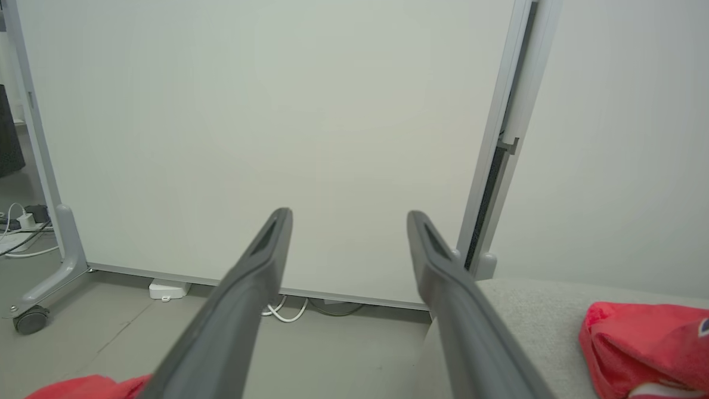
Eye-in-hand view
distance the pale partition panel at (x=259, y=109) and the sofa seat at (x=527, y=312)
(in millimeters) 558mm.
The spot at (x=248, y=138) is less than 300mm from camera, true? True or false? False.
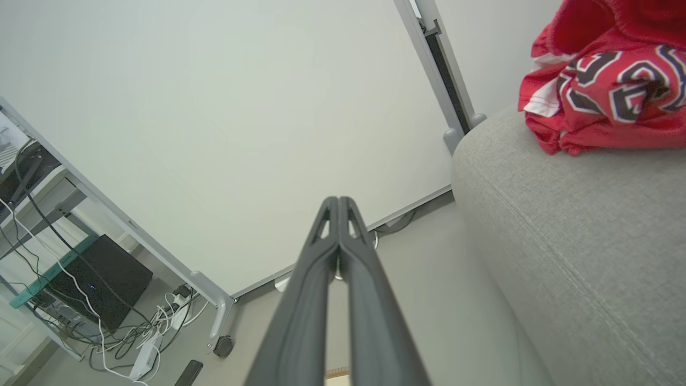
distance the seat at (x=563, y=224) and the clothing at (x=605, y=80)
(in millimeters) 123mm.
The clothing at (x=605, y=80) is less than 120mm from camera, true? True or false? False.
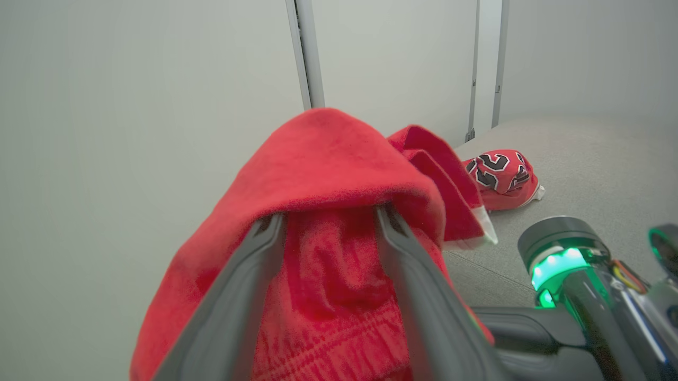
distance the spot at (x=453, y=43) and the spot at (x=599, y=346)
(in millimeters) 1352mm.
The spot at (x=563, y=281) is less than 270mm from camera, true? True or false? True.
